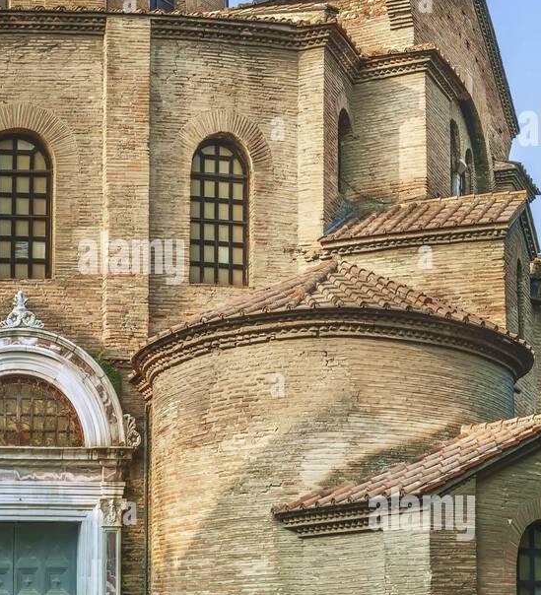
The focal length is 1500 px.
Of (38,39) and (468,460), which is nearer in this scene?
(468,460)

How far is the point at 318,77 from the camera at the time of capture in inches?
931

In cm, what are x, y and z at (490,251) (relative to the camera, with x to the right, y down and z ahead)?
(310, -65, 2162)

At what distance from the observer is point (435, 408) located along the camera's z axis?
19.0 metres

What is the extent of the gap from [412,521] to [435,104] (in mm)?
10707

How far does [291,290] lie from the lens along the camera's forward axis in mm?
19563

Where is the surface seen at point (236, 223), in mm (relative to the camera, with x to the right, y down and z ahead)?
(-523, -1157, 23308)

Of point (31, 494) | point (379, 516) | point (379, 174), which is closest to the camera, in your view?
point (379, 516)

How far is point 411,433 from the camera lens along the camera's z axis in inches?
736

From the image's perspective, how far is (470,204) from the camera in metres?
22.2

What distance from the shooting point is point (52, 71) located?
2287 cm

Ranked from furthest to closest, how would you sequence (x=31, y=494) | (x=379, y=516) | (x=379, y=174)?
(x=379, y=174)
(x=31, y=494)
(x=379, y=516)

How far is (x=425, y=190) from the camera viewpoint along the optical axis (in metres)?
24.7

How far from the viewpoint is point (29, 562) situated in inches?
842

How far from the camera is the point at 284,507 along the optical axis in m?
18.0

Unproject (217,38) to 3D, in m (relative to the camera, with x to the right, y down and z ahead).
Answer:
(-0.83, -4.05, 23.45)

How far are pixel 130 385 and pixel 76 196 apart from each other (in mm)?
3062

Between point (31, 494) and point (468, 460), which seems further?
point (31, 494)

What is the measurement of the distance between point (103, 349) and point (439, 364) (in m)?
5.36

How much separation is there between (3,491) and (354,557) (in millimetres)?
6176

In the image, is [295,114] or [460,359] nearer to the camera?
[460,359]

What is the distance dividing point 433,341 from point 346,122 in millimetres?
7010

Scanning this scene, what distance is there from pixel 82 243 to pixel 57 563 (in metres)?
4.77
